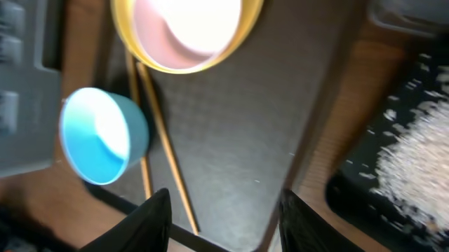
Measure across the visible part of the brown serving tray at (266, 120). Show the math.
Physical size ≈ 21.6 cm
Edges: (152, 75), (316, 139)
Size in the image = √((316 - 152)² + (139 - 75)²) = 176 px
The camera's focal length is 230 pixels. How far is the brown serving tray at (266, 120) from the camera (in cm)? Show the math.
Distance = focal length · physical size / size in the image = 230 · 21.6 / 176 = 28.2 cm
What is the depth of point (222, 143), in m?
0.280
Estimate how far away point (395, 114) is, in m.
0.221
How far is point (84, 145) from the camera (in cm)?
31.4
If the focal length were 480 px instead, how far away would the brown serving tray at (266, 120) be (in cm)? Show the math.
Distance = focal length · physical size / size in the image = 480 · 21.6 / 176 = 58.9 cm
